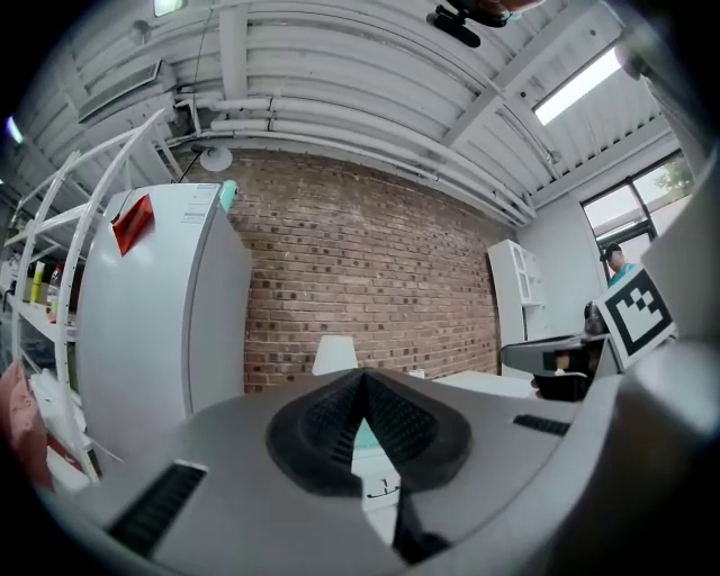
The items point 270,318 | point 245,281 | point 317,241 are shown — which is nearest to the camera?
point 245,281

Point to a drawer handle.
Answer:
[383, 494]

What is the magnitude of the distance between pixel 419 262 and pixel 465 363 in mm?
918

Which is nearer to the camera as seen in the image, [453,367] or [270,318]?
[270,318]

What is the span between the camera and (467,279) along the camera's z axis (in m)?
1.392

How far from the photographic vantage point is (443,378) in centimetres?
107.8

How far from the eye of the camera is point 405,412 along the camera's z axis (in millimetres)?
69

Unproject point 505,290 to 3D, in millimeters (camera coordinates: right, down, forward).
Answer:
(1394, 25, 1329)

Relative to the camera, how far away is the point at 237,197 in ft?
2.915

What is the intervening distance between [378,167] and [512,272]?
1.572m

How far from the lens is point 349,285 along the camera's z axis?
3.349ft

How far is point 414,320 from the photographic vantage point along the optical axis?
44.11 inches

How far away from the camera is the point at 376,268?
1104 millimetres

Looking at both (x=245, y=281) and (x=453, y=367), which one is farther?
(x=453, y=367)

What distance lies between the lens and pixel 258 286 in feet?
2.782

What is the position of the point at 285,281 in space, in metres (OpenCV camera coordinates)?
(-0.416, -0.036, 0.902)

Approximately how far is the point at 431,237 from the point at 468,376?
1133mm

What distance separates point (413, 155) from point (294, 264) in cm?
126.5
